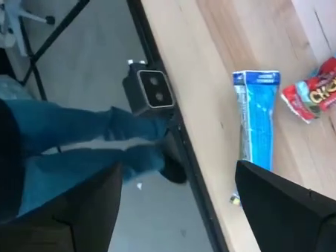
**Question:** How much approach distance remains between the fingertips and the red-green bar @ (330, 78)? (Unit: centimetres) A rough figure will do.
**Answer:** 8 centimetres

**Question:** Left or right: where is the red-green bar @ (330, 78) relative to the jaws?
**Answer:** right

